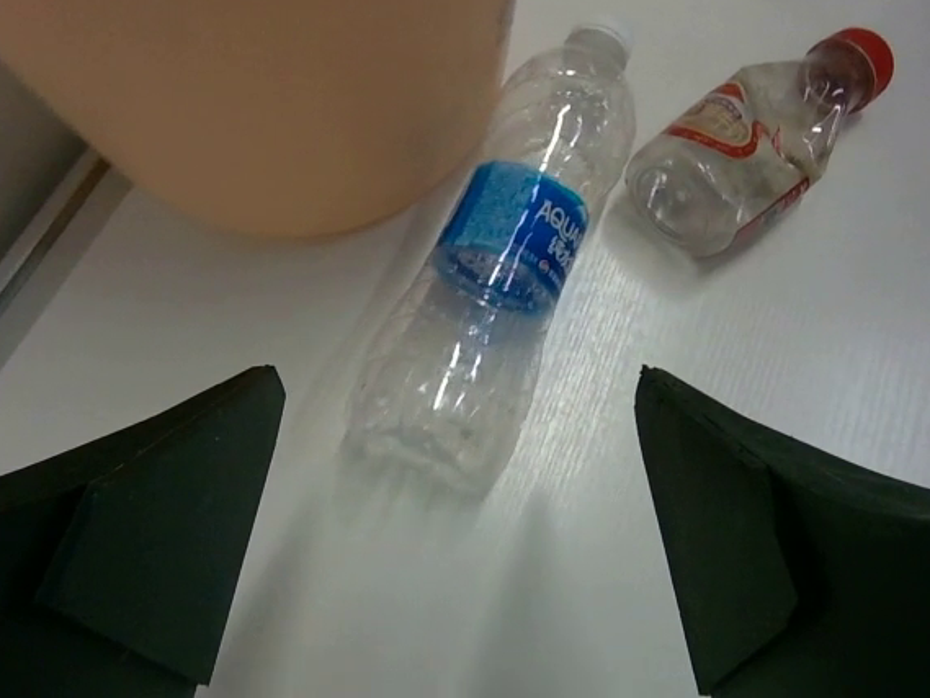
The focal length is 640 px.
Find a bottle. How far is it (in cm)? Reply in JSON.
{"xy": [746, 151], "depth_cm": 27.5}
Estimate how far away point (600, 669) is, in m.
0.246
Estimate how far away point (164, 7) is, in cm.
15.7
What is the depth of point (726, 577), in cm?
9.6
